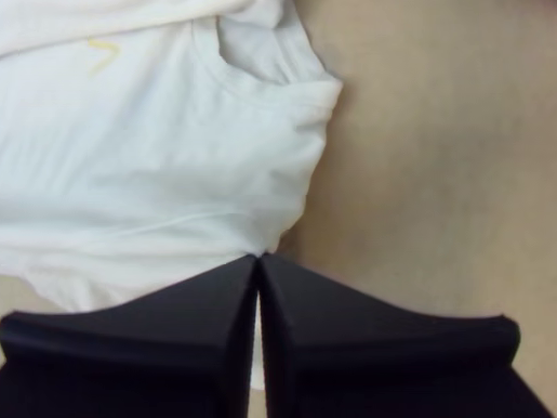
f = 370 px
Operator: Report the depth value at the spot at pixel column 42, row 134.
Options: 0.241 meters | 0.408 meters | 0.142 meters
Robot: 0.241 meters
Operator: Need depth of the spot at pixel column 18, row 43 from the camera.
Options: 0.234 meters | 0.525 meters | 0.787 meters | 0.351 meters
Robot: 0.234 meters
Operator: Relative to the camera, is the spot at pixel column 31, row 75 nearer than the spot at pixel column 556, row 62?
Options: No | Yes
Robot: No
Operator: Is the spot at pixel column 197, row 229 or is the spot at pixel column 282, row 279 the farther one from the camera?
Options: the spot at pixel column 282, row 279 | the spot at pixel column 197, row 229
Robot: the spot at pixel column 197, row 229
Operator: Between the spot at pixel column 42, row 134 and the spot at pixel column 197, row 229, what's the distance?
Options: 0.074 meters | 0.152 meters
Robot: 0.152 meters
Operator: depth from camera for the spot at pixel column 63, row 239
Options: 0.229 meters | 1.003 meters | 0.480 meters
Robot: 0.229 meters
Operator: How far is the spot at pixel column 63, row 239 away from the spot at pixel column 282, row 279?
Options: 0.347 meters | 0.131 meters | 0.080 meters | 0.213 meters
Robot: 0.213 meters
